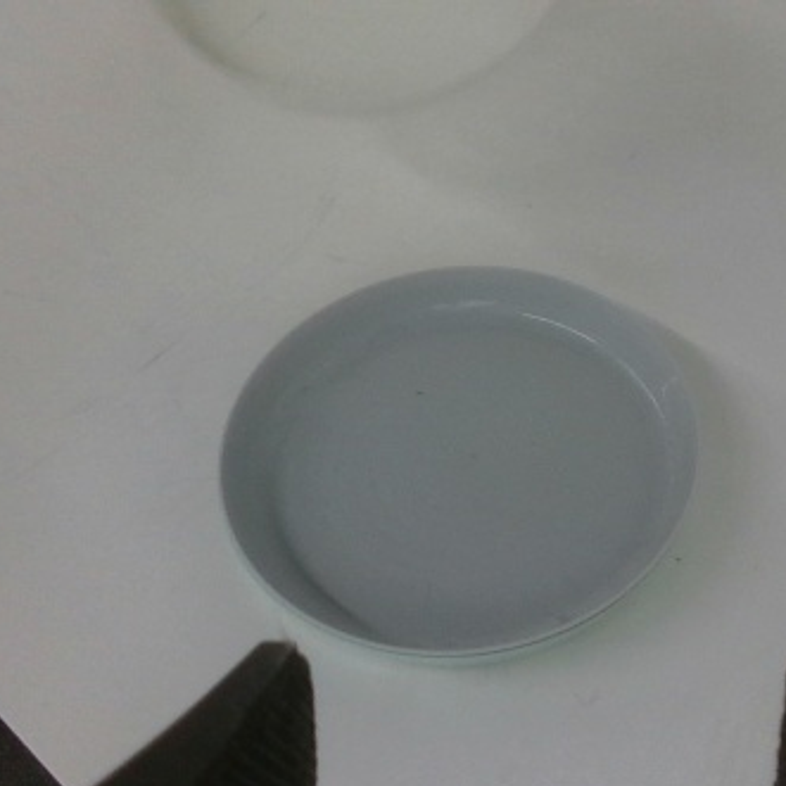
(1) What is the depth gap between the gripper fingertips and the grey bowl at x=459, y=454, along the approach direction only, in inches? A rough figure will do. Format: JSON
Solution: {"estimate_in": 12}
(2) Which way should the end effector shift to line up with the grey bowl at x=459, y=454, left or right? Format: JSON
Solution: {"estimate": "left"}
